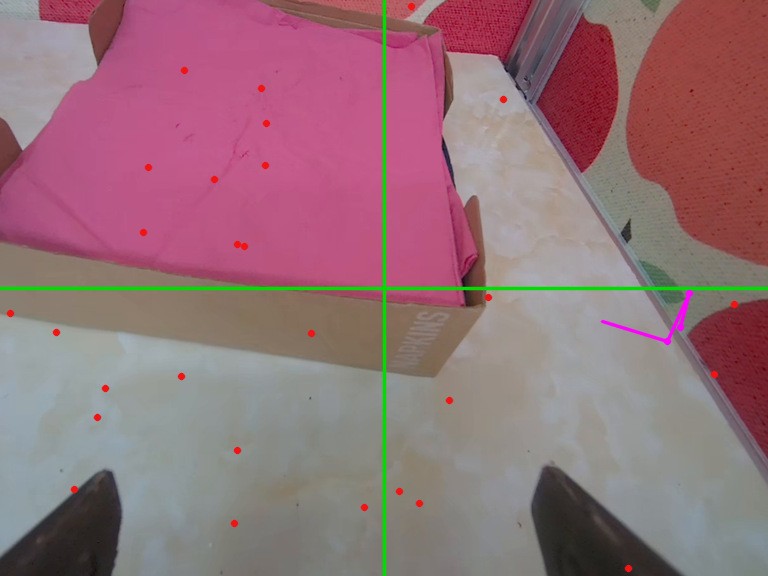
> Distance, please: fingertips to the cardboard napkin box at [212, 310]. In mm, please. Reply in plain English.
Something like 83 mm.
